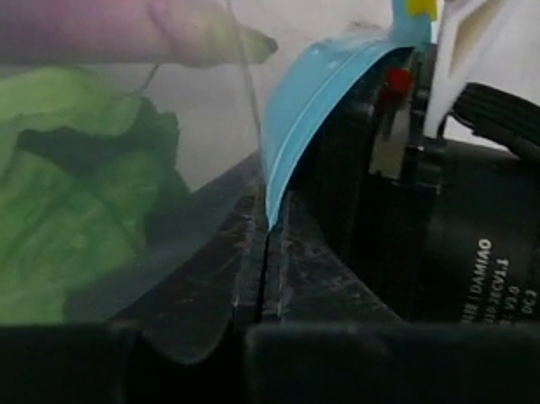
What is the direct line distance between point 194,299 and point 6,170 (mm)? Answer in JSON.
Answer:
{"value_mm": 233}
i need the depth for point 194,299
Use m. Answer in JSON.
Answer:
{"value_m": 0.090}
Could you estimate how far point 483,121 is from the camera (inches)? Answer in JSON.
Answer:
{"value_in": 6.4}
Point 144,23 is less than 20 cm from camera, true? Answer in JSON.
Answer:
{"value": false}
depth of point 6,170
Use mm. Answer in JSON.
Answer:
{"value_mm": 296}
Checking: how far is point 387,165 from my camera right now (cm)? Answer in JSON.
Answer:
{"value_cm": 15.1}
